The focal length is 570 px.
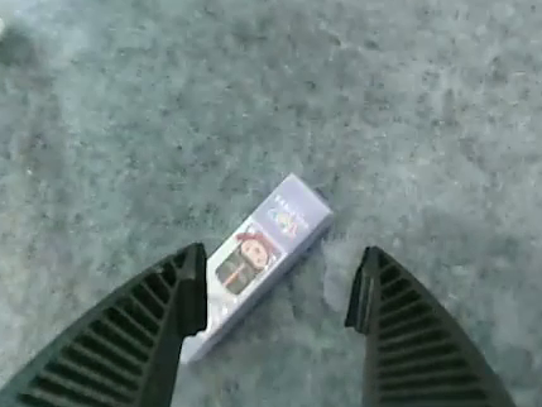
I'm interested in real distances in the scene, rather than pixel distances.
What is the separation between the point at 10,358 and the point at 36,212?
0.168 ft

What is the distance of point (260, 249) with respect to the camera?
17.2 centimetres

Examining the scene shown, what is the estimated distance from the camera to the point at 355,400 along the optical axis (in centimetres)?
16.5

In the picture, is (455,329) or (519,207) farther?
(519,207)

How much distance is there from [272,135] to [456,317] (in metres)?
0.08

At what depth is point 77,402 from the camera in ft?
0.29

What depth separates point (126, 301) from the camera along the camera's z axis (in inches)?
4.41

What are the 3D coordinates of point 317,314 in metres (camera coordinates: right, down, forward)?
(0.014, 0.033, 0.173)

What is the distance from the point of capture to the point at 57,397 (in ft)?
0.29

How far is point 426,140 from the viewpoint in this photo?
0.18 meters

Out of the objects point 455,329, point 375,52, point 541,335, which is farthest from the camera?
point 375,52

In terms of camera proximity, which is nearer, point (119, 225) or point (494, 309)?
point (494, 309)

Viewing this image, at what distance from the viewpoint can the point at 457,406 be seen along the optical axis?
0.09 metres

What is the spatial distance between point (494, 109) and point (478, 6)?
1.37 inches

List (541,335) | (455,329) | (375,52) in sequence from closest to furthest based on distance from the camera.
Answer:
1. (455,329)
2. (541,335)
3. (375,52)

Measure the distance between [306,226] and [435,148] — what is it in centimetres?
4.6

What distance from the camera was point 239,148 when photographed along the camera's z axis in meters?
0.19

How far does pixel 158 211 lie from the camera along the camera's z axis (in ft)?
0.64

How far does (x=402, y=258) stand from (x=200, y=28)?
4.35 inches

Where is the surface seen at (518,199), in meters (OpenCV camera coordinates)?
(0.070, -0.001, 0.165)

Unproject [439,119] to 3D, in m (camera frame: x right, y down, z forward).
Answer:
(0.052, -0.026, 0.176)

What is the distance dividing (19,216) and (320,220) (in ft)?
0.38

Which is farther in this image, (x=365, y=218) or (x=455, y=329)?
(x=365, y=218)
